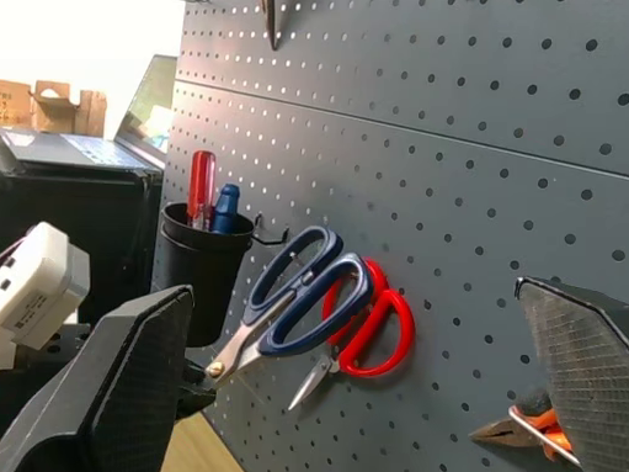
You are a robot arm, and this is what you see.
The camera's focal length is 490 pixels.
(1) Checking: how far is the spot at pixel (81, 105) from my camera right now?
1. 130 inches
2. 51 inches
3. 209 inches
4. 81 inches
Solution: 2
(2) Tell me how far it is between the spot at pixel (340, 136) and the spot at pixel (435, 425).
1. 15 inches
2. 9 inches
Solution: 2
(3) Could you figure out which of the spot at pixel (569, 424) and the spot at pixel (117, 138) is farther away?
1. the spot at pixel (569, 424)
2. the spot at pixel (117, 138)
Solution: 2
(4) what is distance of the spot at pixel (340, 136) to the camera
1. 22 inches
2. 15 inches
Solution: 2
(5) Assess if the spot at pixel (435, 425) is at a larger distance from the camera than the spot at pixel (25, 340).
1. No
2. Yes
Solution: 2
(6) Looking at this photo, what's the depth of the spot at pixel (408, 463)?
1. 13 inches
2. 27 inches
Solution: 1
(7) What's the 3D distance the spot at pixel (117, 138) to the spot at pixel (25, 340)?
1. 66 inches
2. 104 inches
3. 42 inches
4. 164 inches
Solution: 3
